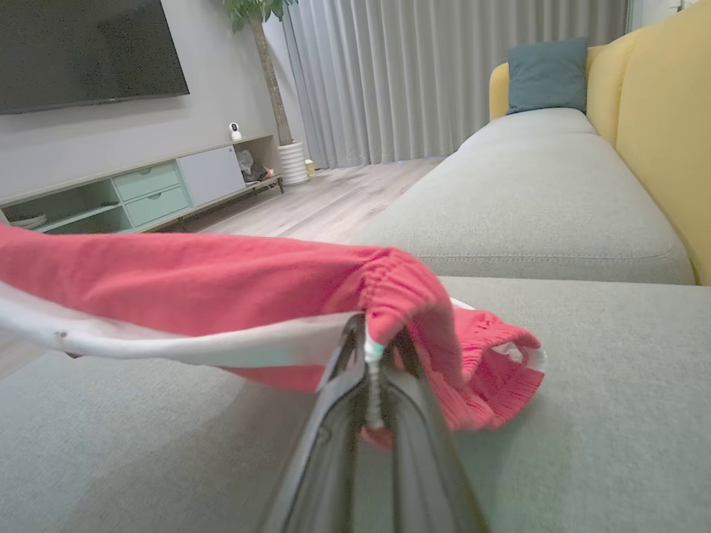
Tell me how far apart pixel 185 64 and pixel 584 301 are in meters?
3.318

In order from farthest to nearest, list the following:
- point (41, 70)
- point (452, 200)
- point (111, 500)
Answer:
point (41, 70) → point (452, 200) → point (111, 500)

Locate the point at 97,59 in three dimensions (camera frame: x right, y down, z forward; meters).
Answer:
(-1.519, -1.219, 2.249)

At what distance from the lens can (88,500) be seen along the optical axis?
229 mm

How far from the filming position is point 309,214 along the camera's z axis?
247.0 centimetres

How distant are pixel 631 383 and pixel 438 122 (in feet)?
12.250

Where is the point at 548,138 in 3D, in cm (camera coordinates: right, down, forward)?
(65.3, -43.4, 123.5)

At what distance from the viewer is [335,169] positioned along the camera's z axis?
415.1cm

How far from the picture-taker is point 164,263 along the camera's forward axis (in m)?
0.140

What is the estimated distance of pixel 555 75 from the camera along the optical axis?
225.6 cm

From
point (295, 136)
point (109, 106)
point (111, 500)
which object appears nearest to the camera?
point (111, 500)

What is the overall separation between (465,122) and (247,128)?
78.94 inches

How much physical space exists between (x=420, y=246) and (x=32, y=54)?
2.479 meters

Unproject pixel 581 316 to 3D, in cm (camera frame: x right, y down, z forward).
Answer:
(18.9, 4.1, 29.3)

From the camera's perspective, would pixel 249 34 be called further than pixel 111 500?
Yes

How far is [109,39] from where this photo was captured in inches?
90.59

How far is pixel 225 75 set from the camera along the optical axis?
3196 millimetres

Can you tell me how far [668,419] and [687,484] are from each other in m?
0.041

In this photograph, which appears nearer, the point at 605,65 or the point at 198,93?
the point at 605,65

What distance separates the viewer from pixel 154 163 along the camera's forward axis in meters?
2.263

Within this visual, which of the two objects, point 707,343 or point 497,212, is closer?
point 707,343

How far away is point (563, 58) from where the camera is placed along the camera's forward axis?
224.1cm

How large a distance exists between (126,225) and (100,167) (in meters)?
0.498
